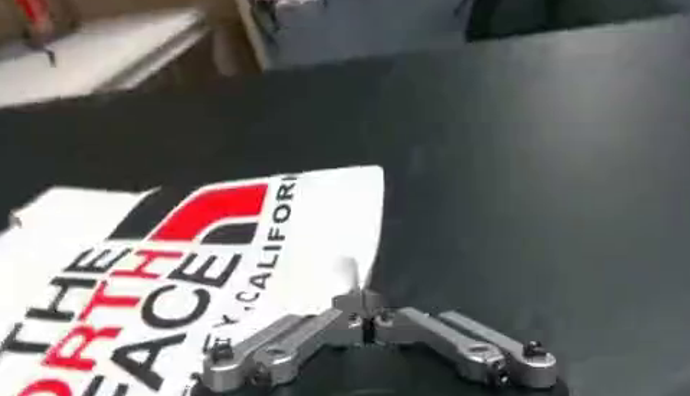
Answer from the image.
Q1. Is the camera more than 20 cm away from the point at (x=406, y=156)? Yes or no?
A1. Yes.

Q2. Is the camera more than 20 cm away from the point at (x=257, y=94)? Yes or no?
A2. Yes.

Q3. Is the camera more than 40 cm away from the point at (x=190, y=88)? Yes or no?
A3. Yes.

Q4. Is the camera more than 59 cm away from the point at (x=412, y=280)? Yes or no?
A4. No.

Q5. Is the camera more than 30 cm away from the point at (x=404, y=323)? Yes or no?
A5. No.

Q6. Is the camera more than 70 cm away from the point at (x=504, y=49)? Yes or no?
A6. No.

